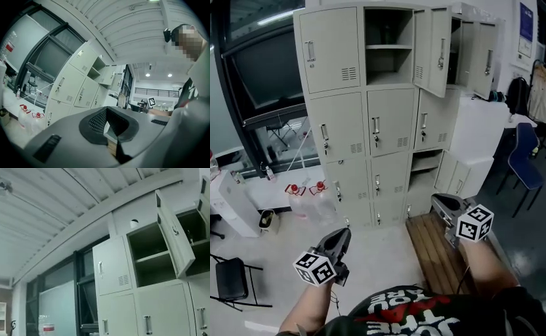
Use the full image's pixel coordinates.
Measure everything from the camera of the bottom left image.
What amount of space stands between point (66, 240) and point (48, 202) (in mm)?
737

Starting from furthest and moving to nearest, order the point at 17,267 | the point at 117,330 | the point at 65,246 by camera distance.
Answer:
the point at 17,267 → the point at 65,246 → the point at 117,330

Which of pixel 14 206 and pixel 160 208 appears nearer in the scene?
pixel 160 208

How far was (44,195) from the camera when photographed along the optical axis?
1.52 meters

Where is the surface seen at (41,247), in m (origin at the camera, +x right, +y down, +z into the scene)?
(-1.494, -0.175, 2.470)

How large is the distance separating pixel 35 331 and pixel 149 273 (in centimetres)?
264.9

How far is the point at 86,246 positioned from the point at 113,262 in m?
1.49

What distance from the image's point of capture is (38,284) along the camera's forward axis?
110.28 inches

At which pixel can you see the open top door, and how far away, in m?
[176, 243], 0.511 m

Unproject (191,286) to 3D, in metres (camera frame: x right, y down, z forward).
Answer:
(0.461, 0.146, 0.483)

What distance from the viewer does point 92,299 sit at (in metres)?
1.72

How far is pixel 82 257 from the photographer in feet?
7.51

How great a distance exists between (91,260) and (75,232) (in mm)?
588

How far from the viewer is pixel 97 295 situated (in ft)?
2.55

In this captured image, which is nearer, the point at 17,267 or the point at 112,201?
the point at 112,201

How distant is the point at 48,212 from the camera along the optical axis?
5.857 ft

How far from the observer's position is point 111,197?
68.22 inches

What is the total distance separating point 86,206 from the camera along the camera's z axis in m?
1.86
